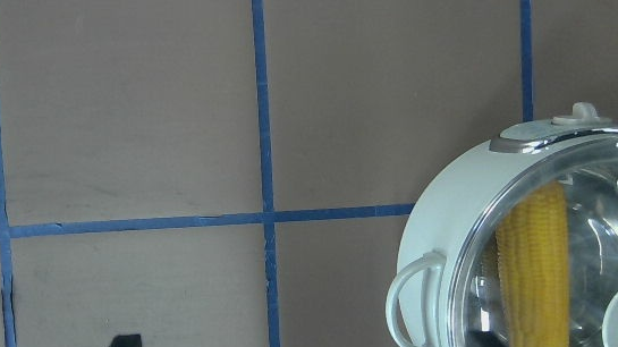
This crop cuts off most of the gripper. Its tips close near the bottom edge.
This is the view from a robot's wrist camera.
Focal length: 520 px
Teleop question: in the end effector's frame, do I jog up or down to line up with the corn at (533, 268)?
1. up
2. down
2
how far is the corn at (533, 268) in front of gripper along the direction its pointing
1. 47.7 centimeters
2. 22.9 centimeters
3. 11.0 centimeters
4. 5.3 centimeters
2
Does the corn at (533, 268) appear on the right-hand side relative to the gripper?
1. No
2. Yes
2
